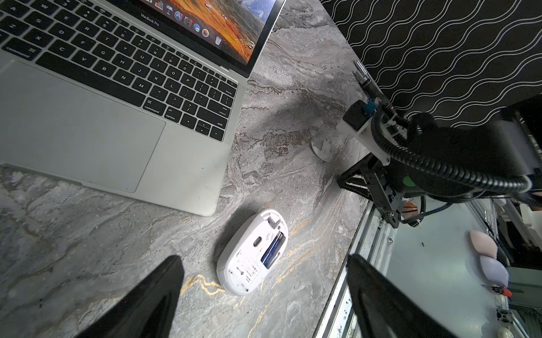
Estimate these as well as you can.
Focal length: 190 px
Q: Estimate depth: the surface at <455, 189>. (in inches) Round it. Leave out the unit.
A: 6
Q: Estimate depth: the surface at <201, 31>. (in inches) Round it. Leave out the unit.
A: 11
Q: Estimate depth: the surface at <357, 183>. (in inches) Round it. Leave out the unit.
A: 13
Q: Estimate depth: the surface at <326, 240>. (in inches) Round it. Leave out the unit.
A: 12
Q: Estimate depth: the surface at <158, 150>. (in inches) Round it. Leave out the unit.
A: 9
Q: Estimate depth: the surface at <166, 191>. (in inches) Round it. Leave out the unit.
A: 8
